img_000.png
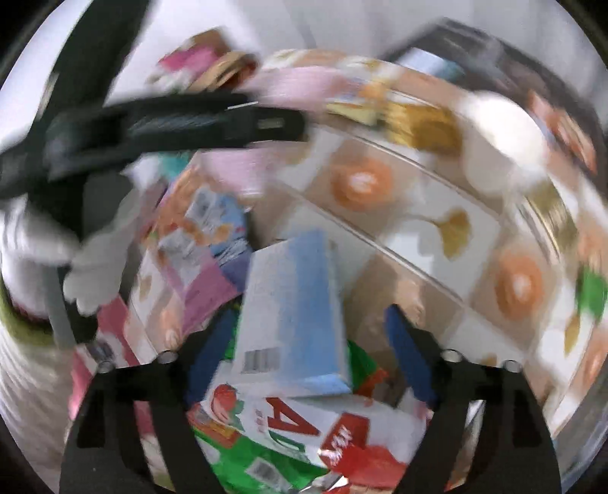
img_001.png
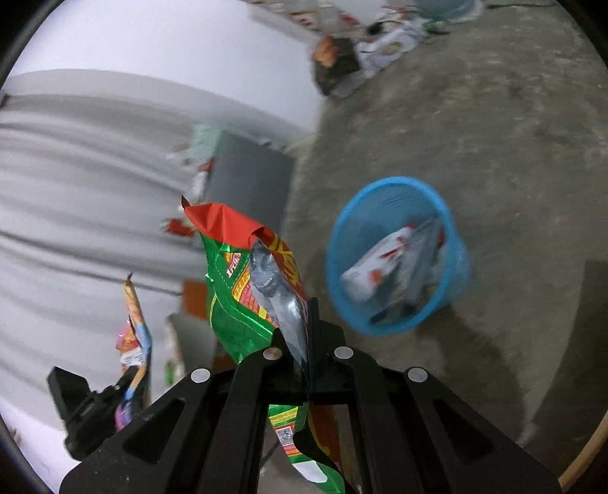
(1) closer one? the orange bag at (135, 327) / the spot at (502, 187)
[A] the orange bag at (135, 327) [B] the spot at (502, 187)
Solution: A
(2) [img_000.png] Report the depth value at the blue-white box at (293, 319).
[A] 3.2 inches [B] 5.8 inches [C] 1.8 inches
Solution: B
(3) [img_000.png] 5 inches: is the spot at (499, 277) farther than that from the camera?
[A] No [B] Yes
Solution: B
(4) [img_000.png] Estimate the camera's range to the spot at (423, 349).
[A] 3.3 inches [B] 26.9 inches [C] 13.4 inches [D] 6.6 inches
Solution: A
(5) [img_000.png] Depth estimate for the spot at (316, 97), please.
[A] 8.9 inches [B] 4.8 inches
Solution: B
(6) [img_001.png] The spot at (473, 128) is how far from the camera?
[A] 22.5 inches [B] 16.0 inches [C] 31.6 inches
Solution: B
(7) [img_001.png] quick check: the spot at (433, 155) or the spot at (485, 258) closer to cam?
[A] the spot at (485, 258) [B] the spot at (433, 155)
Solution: A
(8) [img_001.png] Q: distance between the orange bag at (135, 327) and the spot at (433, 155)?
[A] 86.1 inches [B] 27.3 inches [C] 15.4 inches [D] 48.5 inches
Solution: B
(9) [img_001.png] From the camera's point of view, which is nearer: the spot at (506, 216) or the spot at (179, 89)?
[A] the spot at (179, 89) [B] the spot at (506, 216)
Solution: B
